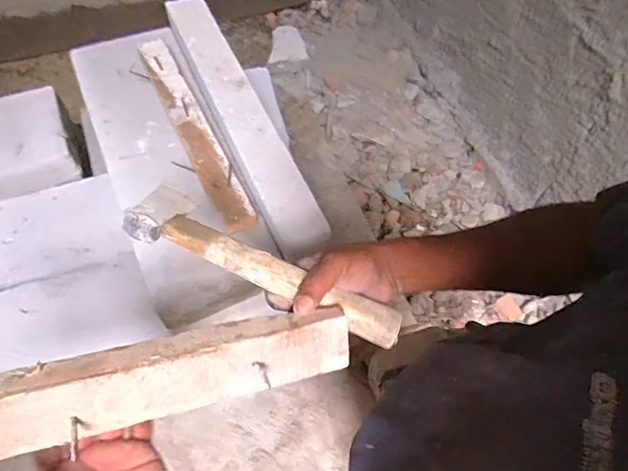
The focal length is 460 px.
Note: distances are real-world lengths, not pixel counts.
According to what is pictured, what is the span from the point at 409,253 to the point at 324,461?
3.064 feet

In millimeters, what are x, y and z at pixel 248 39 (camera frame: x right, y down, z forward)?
(-252, -764, 1830)

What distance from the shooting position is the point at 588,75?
1.095 meters

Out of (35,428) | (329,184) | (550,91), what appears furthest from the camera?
(329,184)

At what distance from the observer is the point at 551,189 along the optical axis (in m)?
1.337

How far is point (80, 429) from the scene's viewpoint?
1.178 ft

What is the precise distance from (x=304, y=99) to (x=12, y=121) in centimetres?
107.3

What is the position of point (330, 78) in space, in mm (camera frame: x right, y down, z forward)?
(67, -608, 1790)

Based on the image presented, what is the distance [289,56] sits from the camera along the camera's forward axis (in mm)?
1772

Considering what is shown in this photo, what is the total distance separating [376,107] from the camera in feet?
5.740

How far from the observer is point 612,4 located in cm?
98.5

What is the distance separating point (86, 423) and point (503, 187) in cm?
149.3

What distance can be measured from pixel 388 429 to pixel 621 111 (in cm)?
101.8

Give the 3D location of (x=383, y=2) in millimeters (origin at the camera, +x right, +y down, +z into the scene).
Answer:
(306, -1010, 1987)

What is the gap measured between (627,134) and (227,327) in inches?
43.25

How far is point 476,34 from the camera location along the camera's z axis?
145.6cm

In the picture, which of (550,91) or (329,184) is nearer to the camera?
(550,91)

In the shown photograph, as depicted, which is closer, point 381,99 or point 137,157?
point 137,157

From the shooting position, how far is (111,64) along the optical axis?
2.809 ft

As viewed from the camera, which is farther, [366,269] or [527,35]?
[527,35]

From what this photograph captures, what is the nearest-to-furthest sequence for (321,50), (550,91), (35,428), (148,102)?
1. (35,428)
2. (148,102)
3. (550,91)
4. (321,50)

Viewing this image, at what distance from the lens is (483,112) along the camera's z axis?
5.097 feet

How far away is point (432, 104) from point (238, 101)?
1.142 m
